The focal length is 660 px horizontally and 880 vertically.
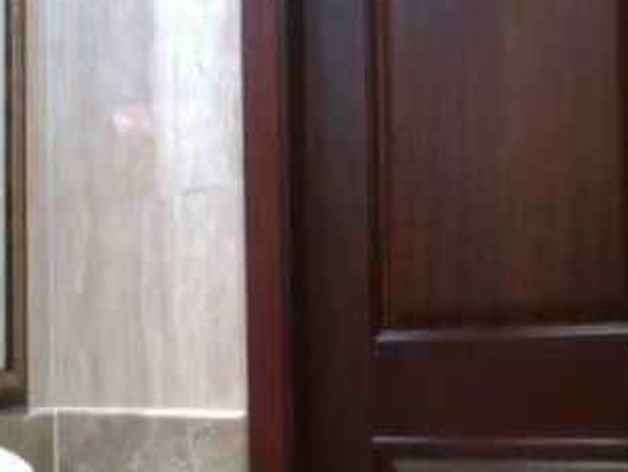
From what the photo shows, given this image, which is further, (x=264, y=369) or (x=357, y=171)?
(x=357, y=171)

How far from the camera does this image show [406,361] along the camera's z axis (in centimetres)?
112.8

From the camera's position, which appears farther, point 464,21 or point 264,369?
point 464,21

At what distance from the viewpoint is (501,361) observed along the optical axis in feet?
3.60

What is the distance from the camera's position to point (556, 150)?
1.11 m

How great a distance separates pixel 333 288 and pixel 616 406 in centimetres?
47.7

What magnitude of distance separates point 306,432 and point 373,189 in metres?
0.34

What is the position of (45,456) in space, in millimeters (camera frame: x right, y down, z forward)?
(-466, 286, 1095)

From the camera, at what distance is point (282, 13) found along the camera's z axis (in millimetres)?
1123

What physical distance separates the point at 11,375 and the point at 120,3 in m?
0.53

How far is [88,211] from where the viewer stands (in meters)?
1.18

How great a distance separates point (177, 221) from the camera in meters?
1.14

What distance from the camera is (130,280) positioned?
3.750ft

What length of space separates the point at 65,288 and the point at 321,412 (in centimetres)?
48.8

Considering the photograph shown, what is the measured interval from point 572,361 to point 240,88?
642mm

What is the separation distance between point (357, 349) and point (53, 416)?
54.6 cm

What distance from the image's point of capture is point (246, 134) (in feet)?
3.60

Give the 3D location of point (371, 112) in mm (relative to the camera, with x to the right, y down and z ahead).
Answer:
(98, -158, 1184)

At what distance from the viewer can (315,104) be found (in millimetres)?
1207

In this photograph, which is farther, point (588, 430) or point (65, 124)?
point (65, 124)

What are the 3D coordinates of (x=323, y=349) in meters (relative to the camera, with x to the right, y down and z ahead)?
(0.014, 0.151, 1.160)
